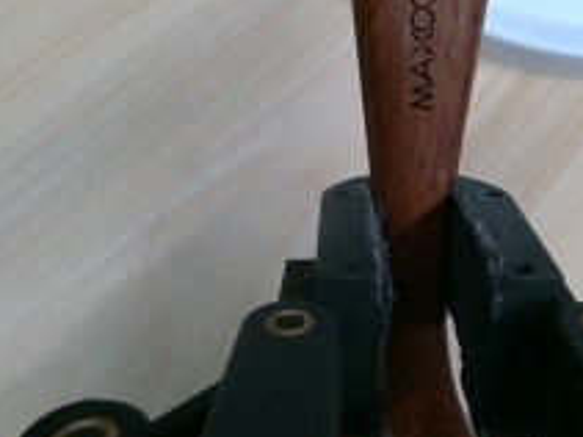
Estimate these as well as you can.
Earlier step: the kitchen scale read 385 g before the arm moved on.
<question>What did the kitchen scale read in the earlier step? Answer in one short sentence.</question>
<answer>The kitchen scale read 385 g.</answer>
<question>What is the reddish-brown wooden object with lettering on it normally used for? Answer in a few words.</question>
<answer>Cooking, serving or eating food</answer>
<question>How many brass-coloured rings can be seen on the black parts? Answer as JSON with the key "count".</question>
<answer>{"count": 2}</answer>
<question>Camera distance of the dark reddish wooden spoon near (x=424, y=26)? Answer in metres. Leave out the unit.</question>
<answer>0.078</answer>
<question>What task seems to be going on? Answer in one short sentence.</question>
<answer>The gripper is holding a wooden utensil, probably to move it.</answer>
